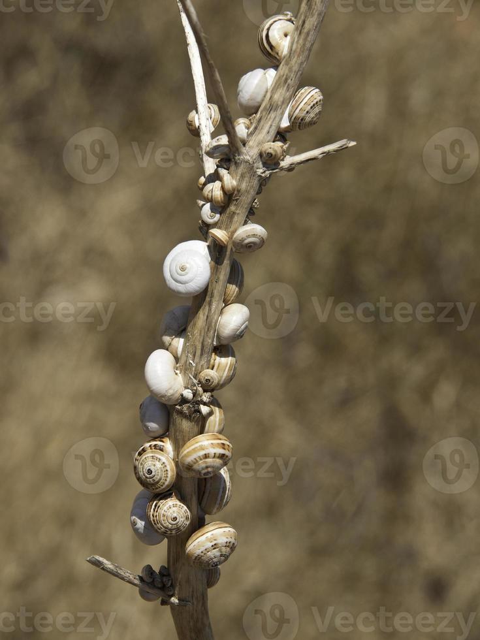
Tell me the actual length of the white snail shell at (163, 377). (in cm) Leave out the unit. 1.5
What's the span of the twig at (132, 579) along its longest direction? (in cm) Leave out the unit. 3.1
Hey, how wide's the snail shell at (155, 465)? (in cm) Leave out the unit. 1.4
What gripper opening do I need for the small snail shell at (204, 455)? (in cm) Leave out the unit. 1.5
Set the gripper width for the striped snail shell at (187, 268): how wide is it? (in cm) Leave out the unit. 1.5
